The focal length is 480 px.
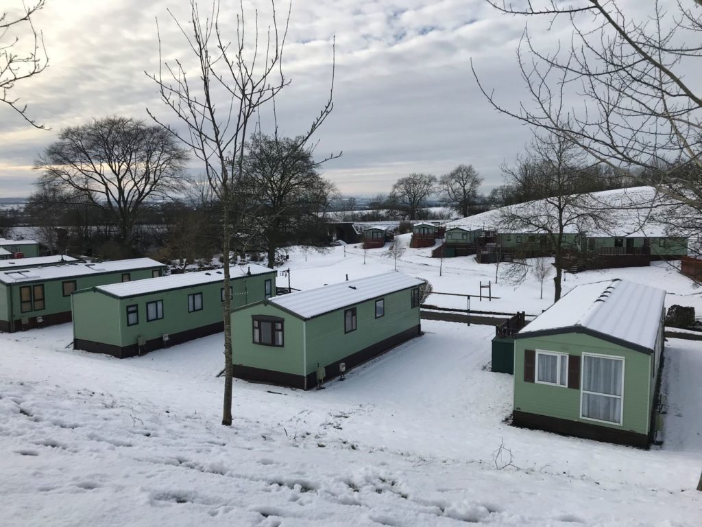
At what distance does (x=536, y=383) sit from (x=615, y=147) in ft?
26.7

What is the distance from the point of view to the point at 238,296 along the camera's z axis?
83.5ft

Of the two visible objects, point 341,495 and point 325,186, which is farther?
point 325,186

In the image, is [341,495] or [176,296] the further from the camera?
[176,296]

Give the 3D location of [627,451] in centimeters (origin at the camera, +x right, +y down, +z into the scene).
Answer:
(639, 435, 1107)

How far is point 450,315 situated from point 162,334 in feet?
48.4

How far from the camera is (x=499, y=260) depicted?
150ft

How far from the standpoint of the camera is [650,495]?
768 cm

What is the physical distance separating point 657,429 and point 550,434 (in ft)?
8.29

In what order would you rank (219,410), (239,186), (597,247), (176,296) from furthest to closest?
(597,247)
(176,296)
(219,410)
(239,186)

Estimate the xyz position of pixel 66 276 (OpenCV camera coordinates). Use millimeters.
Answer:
(-15578, 694, 26219)

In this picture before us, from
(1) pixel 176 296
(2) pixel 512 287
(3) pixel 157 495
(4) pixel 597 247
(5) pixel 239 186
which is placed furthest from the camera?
(4) pixel 597 247

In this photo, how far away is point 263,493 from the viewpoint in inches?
235

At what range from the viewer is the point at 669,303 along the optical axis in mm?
28547

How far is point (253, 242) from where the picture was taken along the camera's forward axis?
127 feet

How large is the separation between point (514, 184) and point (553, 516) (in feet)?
81.4

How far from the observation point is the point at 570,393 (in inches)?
482

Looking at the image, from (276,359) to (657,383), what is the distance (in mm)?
12386

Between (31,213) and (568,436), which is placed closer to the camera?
(568,436)

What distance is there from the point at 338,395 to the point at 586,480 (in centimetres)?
817

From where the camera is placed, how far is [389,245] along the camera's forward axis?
63438 mm

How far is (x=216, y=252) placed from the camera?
4950 cm

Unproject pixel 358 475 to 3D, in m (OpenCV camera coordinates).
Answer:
(0.11, 3.14, 7.12)
